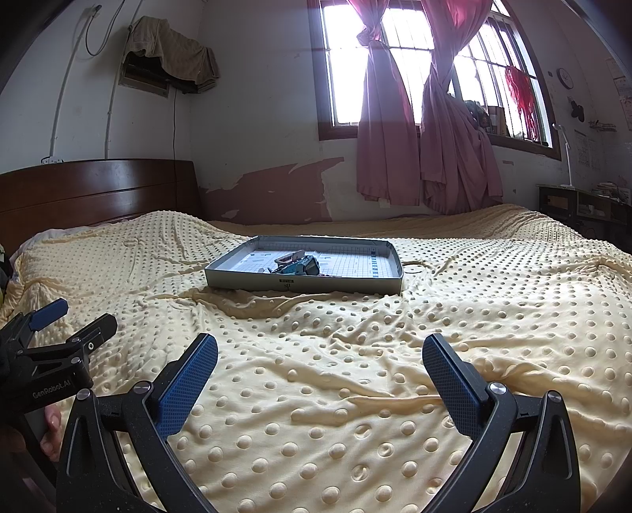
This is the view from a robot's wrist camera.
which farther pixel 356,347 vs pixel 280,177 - pixel 280,177
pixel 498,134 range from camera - 1.048 m
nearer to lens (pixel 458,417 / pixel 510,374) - pixel 458,417
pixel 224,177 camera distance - 1.440 m
